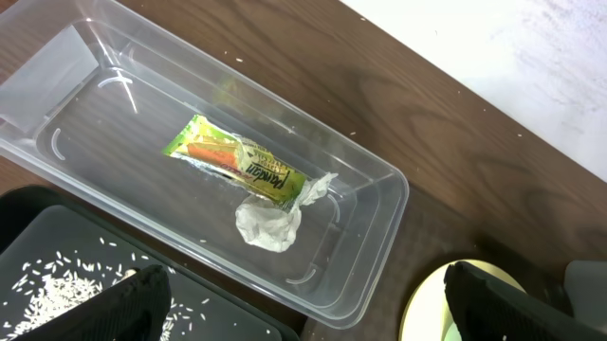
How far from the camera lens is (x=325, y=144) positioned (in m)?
0.270

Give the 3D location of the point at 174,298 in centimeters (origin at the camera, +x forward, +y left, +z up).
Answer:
(27.6, 11.9, -11.5)

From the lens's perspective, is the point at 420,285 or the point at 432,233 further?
the point at 432,233

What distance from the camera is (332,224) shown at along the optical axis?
33.1cm

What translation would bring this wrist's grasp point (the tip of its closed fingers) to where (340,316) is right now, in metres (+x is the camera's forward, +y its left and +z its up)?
(0.116, -0.025, -0.067)

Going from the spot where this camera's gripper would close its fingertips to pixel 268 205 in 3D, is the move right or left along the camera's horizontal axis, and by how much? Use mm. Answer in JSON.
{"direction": "left", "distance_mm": 33}

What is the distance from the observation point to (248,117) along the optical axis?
0.303 m

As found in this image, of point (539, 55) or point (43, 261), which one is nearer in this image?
point (43, 261)

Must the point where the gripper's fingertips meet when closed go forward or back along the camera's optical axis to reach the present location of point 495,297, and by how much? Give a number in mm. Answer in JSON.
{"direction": "back", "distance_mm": 26}

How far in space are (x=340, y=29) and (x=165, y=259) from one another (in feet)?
1.158

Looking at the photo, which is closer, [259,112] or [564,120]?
[259,112]

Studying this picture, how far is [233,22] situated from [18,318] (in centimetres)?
35.9

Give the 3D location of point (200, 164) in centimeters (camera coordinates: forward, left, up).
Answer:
(29.5, 10.0, 0.7)

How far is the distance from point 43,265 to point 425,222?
382 millimetres

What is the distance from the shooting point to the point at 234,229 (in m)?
0.305

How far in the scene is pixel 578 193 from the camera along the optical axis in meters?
0.451

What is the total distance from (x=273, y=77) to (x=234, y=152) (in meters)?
0.121

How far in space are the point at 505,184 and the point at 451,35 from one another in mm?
213

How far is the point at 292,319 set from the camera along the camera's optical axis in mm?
302

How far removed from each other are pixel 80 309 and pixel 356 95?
0.370m

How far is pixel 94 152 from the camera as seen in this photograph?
0.291m

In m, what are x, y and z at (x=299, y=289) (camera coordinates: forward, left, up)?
(0.304, 0.006, -0.117)

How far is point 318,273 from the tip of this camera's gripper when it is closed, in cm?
22.9

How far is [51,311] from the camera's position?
250mm

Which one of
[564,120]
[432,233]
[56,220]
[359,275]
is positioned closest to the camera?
[359,275]

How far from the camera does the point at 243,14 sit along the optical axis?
38.5cm

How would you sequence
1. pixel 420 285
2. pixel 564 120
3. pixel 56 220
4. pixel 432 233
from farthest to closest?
1. pixel 564 120
2. pixel 432 233
3. pixel 420 285
4. pixel 56 220
